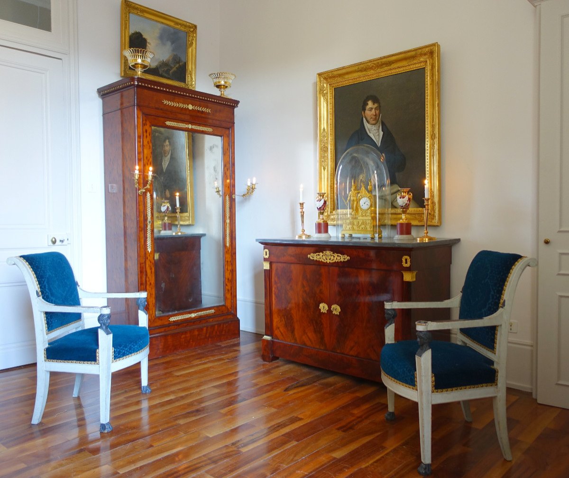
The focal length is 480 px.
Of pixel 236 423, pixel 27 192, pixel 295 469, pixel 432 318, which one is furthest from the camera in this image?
pixel 27 192

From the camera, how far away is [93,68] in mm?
4180

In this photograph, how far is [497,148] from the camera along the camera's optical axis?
3.26m

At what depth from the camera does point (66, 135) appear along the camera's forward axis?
3994 millimetres

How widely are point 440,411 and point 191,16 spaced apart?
14.3 ft

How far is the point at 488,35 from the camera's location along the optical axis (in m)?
3.27

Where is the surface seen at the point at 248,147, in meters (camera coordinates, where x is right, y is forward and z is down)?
(-0.37, 4.98, -0.94)

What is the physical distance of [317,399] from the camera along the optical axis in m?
3.02

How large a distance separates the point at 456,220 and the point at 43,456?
2.89 m

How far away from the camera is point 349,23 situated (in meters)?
4.09

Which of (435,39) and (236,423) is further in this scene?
(435,39)

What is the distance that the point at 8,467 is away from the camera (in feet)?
7.27

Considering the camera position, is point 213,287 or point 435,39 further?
point 213,287

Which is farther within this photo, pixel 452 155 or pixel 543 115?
pixel 452 155

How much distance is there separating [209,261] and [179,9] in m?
2.61

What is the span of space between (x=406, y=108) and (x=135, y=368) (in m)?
2.88

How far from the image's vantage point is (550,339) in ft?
9.63

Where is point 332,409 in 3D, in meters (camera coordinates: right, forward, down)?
(0.28, 2.86, 1.01)

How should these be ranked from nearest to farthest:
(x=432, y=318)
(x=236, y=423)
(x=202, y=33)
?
(x=236, y=423), (x=432, y=318), (x=202, y=33)

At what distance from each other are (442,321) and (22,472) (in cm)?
202

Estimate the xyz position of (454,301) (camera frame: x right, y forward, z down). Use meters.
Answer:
(0.96, 2.70, 0.35)

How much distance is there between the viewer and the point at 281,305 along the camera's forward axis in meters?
3.74

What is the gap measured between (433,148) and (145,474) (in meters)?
2.77
